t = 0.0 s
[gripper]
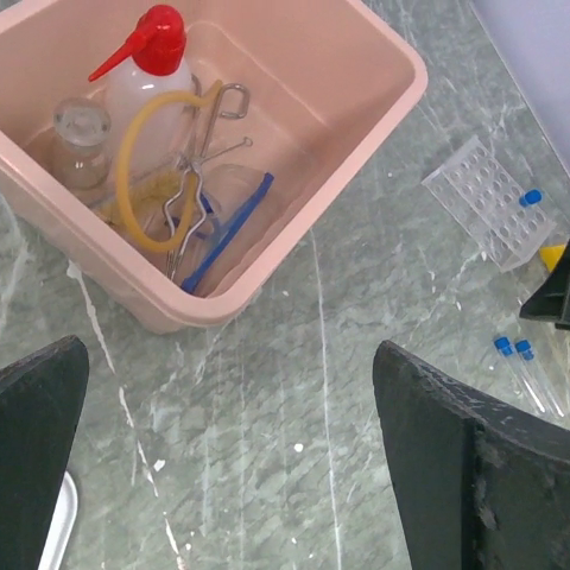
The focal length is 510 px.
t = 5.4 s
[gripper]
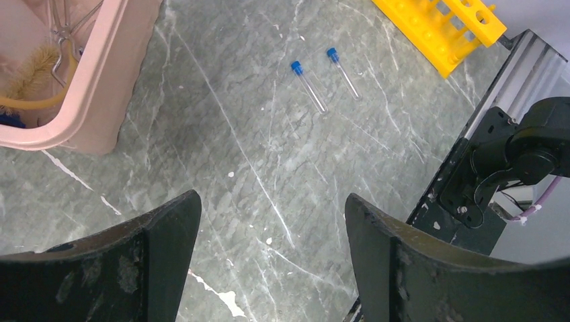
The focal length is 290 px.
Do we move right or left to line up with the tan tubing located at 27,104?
Left.

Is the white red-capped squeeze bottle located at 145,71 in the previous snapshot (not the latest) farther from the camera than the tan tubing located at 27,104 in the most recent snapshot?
Yes.

